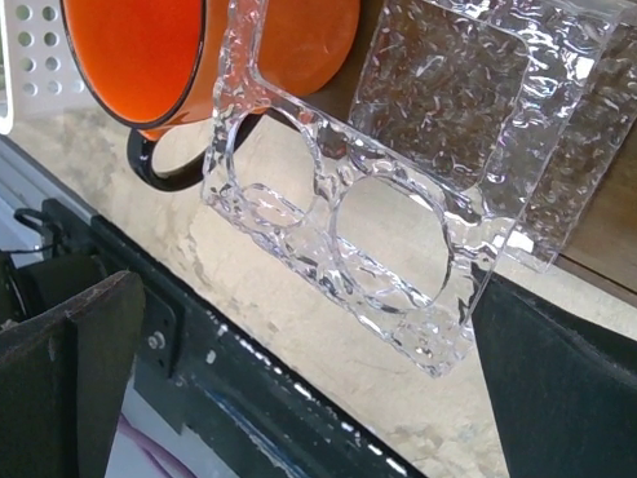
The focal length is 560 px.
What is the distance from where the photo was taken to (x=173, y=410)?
0.45 metres

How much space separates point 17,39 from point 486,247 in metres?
0.31

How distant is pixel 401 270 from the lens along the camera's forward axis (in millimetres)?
282

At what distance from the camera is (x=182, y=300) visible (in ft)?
1.34

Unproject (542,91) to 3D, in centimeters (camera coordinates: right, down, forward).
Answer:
(4.6, -3.0, 11.4)

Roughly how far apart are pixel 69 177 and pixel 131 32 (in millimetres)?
293

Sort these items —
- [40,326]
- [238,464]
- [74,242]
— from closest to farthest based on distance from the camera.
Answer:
[40,326] → [238,464] → [74,242]

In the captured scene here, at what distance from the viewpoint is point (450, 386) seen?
0.28 metres

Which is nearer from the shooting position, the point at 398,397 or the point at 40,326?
the point at 40,326

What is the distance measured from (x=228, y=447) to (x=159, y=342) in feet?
0.31

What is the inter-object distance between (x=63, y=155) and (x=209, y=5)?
37.1 centimetres

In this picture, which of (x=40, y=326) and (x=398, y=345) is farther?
(x=398, y=345)

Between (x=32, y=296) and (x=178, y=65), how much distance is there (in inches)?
9.63

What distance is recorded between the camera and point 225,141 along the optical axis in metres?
0.18

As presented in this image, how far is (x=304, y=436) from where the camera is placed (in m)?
0.36

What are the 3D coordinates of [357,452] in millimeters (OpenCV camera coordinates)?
(23, 126, 333)

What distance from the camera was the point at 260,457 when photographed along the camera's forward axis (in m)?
0.39

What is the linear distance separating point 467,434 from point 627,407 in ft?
0.72

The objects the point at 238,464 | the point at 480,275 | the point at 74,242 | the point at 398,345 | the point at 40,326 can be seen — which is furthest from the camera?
the point at 74,242

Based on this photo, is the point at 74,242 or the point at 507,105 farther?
the point at 74,242

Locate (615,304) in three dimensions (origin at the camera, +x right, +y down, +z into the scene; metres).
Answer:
(0.116, 0.025, 0.219)

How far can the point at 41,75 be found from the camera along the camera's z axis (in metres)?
0.34

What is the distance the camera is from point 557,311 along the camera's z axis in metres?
0.11
